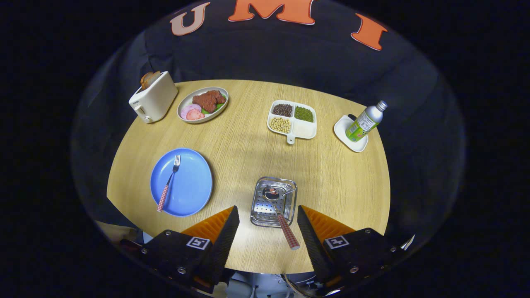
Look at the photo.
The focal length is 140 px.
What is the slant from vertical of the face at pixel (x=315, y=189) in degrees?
90 deg
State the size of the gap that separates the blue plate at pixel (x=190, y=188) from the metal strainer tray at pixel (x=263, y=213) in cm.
10 cm
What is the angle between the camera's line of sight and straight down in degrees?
27 deg
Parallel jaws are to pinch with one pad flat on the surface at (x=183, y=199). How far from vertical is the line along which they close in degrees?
2 deg
